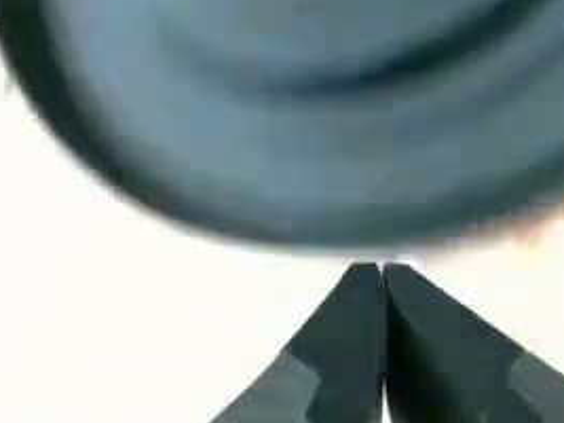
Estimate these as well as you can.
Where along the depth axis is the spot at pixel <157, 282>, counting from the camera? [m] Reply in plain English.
The depth of the spot at pixel <157, 282> is 0.185 m.
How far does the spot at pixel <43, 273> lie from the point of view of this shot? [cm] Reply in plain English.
Looking through the camera, the spot at pixel <43, 273> is about 20.0 cm away.
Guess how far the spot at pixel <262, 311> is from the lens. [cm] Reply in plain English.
The depth of the spot at pixel <262, 311> is 17.3 cm.
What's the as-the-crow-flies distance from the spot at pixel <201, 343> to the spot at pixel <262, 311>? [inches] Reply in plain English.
From the spot at pixel <201, 343> to the spot at pixel <262, 311> it is 0.7 in.
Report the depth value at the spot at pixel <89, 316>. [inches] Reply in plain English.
From the viewpoint of this photo, the spot at pixel <89, 316> is 7.6 in away.
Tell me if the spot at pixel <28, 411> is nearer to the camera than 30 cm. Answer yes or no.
yes
